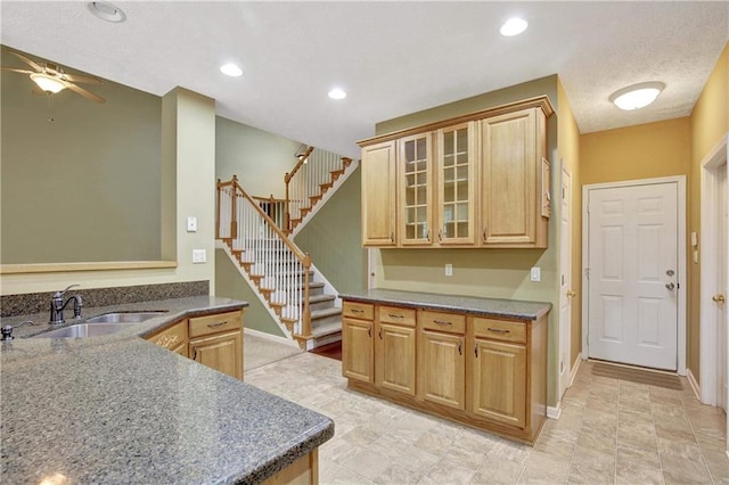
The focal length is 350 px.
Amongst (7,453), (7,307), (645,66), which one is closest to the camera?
(7,453)

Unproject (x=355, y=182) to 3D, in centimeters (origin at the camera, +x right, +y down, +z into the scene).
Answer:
(-15, -103, 599)

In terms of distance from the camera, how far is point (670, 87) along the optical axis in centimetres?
294

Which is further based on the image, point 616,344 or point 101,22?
point 616,344

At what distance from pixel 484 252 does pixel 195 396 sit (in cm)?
265

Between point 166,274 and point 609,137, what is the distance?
481 centimetres

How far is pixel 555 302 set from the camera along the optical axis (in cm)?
279

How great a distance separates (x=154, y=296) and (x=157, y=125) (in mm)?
3309

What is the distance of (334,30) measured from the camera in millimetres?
2213

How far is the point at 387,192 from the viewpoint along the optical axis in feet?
11.2

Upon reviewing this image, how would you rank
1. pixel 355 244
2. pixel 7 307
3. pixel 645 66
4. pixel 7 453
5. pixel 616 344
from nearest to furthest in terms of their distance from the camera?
pixel 7 453, pixel 7 307, pixel 645 66, pixel 616 344, pixel 355 244

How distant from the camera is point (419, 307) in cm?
281

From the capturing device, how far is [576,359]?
3.91 meters

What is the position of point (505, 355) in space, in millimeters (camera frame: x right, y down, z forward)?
(971, 782, 2406)

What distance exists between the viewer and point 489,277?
122 inches

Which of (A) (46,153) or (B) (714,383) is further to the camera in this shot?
(A) (46,153)

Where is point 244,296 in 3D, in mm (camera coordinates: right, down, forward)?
(-1865, 840, 5410)

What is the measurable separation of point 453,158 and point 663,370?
130 inches

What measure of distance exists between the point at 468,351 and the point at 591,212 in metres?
2.70

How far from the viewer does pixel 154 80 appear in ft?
9.46

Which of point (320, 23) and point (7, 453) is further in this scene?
point (320, 23)

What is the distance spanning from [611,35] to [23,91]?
5815 mm

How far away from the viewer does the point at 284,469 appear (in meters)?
0.83
